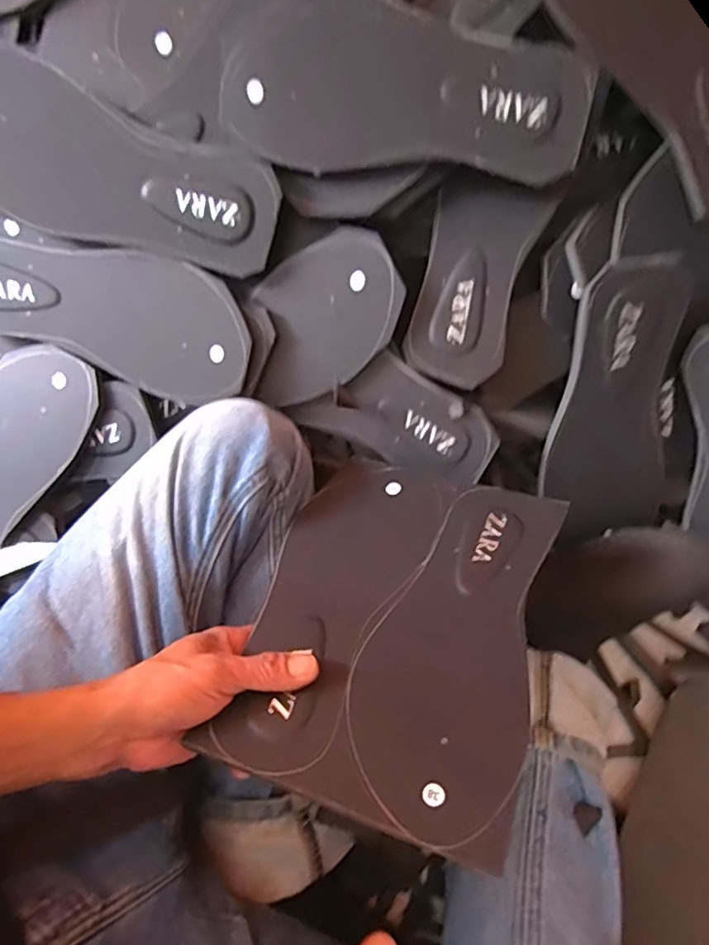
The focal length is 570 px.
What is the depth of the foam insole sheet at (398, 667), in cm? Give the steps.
Edge pixels: (412, 471), (338, 815)
Physical size ≈ 22.5 cm
Apparent size = sqrt((412 - 338)^2 + (815 - 471)^2) = 352 px
Depth = focal length * physical size / apparent size = 570 * 22.5 / 352 = 36.4 cm
